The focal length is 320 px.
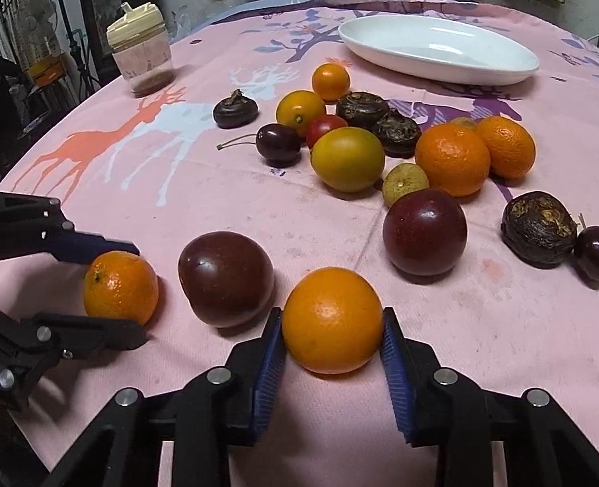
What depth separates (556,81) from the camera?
26.6cm

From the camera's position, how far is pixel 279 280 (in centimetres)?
15.0

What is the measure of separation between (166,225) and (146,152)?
0.111 meters

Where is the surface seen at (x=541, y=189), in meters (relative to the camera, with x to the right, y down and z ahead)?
(0.159, -0.036, 0.162)

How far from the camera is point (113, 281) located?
5.00 inches

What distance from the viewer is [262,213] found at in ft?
0.590

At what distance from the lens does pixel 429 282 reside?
136mm

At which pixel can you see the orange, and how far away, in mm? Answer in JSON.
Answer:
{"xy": [331, 320], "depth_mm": 98}

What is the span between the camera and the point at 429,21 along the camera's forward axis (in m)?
0.371

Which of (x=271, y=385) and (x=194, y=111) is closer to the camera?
(x=271, y=385)

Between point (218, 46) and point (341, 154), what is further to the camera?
point (218, 46)

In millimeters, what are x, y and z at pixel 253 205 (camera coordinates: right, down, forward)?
(-27, -22, 186)

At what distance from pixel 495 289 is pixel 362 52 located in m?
0.268

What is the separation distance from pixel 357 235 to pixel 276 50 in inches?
13.97

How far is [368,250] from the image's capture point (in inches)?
6.01

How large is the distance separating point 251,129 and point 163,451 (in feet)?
0.751

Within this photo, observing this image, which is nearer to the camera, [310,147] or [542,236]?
[542,236]

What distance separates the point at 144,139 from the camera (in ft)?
0.886
